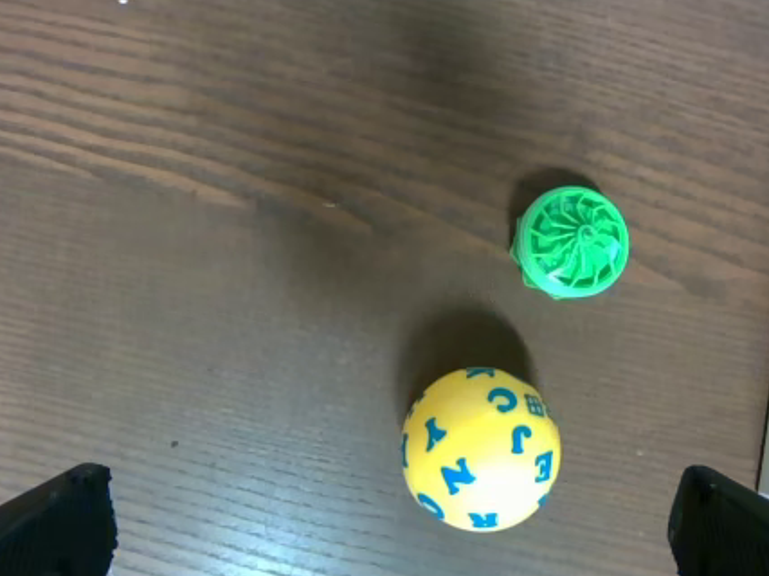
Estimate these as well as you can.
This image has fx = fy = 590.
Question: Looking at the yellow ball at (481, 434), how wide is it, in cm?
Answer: 6.1 cm or so.

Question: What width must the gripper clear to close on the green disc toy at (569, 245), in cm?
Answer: Looks like 5.2 cm.

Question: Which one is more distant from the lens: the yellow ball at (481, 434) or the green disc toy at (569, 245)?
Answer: The green disc toy is further.

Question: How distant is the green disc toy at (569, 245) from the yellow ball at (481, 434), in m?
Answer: My estimate is 0.099 m.

